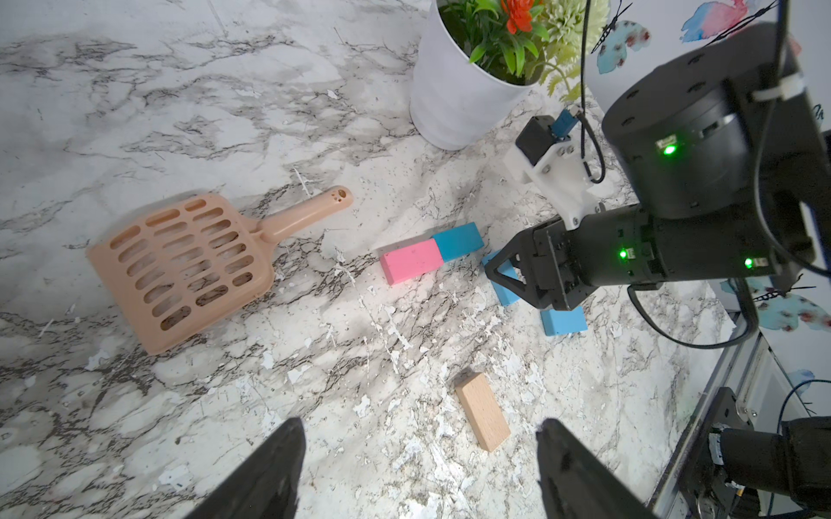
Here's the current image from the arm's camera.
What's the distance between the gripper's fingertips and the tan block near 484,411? Approximately 0.205 m.
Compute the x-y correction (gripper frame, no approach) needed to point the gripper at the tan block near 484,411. Right 0.061 m and down 0.151 m.
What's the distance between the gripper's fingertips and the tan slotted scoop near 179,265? Approximately 0.212 m.
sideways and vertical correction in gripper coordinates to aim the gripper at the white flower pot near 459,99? Right 0.040 m and up 0.095 m.
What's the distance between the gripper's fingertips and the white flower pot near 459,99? Approximately 0.285 m.
